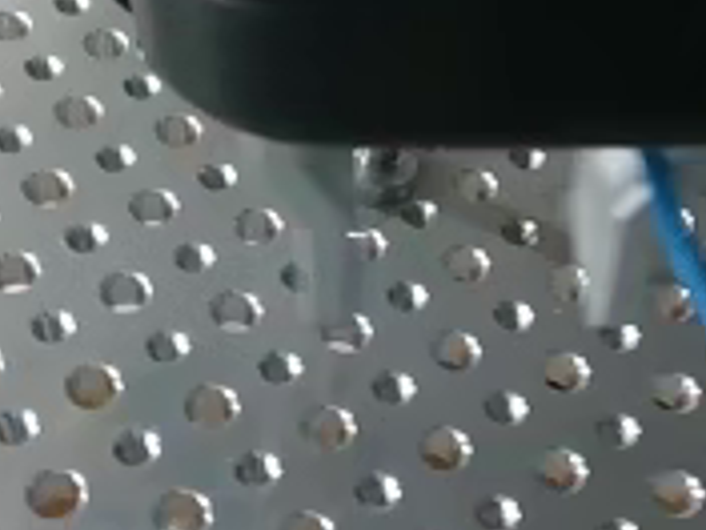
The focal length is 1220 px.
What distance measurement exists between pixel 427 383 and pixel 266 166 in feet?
0.185

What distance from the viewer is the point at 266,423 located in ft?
0.679

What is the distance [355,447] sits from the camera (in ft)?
0.676

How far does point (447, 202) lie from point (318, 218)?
26mm

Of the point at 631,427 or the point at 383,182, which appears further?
the point at 383,182

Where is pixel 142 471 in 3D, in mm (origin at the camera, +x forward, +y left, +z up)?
(200, 34, -33)

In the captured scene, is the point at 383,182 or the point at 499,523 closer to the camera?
the point at 499,523

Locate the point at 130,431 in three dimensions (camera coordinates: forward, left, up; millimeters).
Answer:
(204, 37, -28)

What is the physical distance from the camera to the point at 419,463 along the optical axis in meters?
0.206

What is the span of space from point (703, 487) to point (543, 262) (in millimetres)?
51

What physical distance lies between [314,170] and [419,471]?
6.7cm

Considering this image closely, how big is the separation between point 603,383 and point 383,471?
0.147ft

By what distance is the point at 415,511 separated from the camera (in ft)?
0.657

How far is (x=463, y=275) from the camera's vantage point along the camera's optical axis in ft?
0.757

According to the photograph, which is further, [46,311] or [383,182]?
[383,182]

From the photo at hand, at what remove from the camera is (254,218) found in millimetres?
234

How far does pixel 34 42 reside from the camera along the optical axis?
0.829 ft

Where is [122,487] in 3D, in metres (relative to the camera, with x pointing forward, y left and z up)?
(0.197, 0.037, -0.036)

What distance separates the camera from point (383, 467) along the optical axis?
0.205 m

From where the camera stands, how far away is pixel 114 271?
8.73 inches

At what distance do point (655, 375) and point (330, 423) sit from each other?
6.1 centimetres
